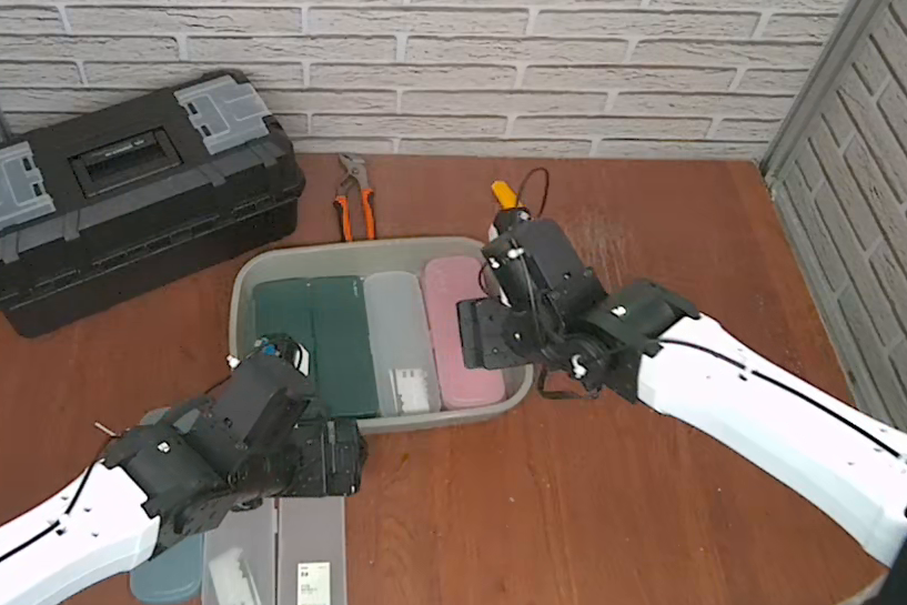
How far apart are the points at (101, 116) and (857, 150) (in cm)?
99.8
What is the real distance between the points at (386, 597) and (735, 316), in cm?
58.4
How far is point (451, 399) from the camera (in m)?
0.94
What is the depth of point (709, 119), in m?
1.22
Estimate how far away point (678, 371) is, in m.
0.54
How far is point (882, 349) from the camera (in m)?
1.03
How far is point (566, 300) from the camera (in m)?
0.63
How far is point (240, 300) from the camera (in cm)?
100.8
